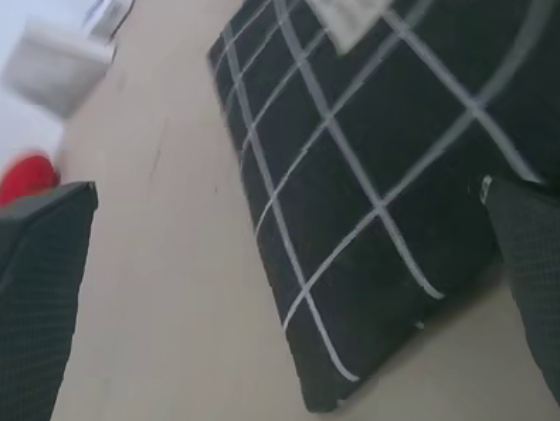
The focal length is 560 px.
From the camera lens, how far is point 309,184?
0.621 ft

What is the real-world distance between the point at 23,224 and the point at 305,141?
0.447 feet

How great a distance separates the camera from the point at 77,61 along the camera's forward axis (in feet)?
1.99

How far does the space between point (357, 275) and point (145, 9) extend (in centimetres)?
48.6

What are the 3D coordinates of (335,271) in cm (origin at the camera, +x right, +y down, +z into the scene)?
(1.6, 1.8, 16.8)

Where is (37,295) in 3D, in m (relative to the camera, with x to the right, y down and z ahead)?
(-0.031, 0.011, 0.071)

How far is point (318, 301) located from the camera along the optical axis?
0.562 ft

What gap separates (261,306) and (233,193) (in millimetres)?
68

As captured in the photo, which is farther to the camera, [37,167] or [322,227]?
[37,167]

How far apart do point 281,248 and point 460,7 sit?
9.4cm

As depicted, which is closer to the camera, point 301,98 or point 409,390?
point 409,390

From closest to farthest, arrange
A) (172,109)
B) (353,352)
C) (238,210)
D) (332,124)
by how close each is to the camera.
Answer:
(353,352)
(332,124)
(238,210)
(172,109)

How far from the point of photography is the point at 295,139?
0.20 m

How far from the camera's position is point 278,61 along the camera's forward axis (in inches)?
9.15

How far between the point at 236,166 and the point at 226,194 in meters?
0.01

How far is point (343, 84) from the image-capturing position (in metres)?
0.19

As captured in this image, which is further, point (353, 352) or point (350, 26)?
point (350, 26)

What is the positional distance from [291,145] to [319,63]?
0.106 ft

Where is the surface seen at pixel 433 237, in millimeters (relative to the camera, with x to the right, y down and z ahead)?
(37, 6, 140)

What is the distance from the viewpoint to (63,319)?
8.1cm

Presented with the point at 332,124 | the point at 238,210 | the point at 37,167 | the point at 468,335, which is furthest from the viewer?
the point at 37,167

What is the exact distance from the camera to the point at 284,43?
0.23 m

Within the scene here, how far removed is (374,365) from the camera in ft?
0.50
